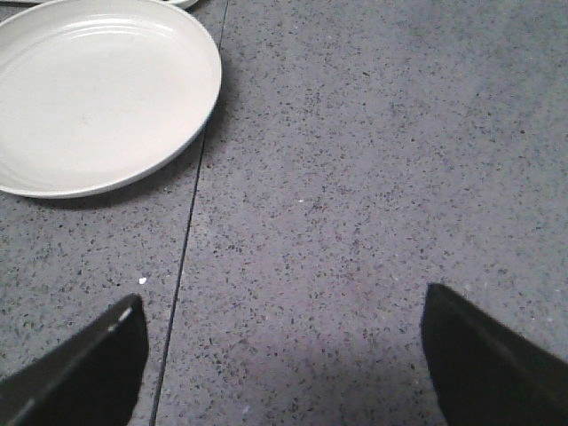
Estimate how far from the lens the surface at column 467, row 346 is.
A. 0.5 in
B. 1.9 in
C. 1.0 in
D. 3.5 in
D.
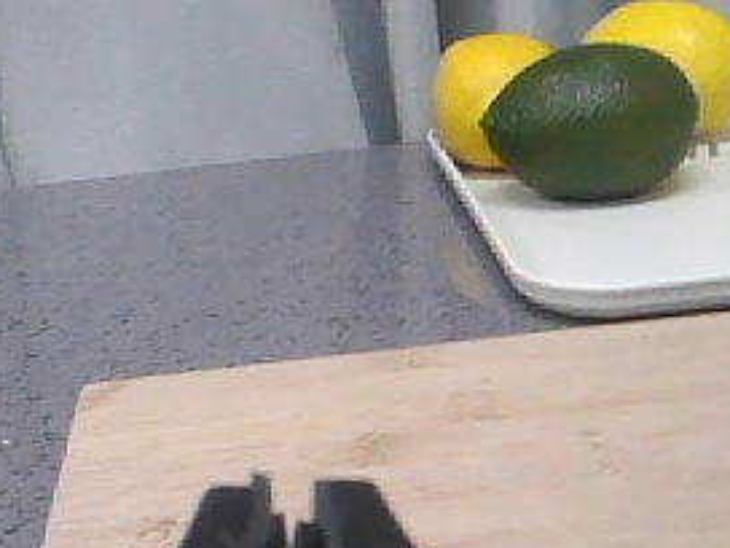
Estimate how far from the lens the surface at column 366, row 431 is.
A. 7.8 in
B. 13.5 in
B.
